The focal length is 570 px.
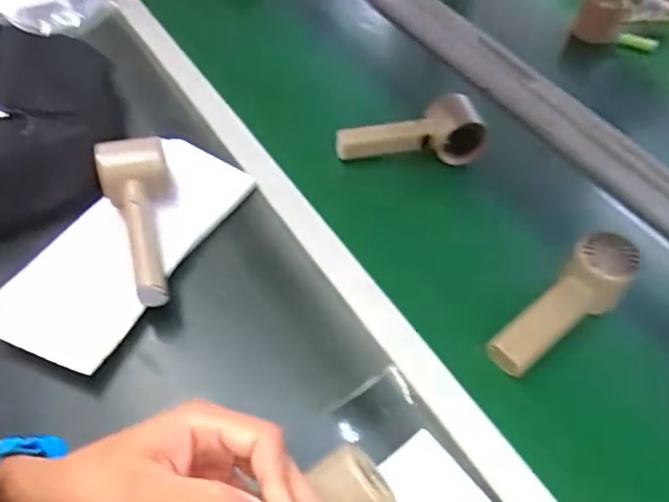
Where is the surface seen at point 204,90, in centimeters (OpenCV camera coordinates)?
(-15.2, -18.7, 65.9)

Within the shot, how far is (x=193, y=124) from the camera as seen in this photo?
24.82 inches

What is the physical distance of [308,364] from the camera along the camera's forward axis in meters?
0.476

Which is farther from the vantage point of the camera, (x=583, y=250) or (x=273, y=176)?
(x=273, y=176)

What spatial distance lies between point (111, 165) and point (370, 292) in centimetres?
25.9

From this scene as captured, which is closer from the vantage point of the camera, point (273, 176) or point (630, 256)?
point (630, 256)

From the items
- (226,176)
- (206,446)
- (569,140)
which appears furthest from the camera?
(569,140)

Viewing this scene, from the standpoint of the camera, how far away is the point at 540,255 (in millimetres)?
606

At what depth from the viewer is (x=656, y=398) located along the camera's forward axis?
0.497 m

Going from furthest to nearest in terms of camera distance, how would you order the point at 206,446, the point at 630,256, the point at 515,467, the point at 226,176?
the point at 226,176, the point at 630,256, the point at 515,467, the point at 206,446

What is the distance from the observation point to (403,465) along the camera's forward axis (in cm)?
42.0

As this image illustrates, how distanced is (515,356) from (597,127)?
0.357 m

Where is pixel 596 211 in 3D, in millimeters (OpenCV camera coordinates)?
(265, -40, 572)

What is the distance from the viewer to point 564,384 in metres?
0.519

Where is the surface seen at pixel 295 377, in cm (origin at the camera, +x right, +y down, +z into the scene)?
(-3.3, 10.6, 47.5)

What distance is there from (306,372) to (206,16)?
2.903 feet

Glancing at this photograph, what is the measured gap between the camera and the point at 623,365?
513mm

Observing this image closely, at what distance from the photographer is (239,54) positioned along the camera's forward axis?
113.0 cm

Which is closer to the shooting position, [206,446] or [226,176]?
[206,446]

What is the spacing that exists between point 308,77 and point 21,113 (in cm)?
55.9

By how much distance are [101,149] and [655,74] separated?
2.697ft

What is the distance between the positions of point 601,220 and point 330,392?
320 mm

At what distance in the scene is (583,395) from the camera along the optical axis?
50.9 centimetres
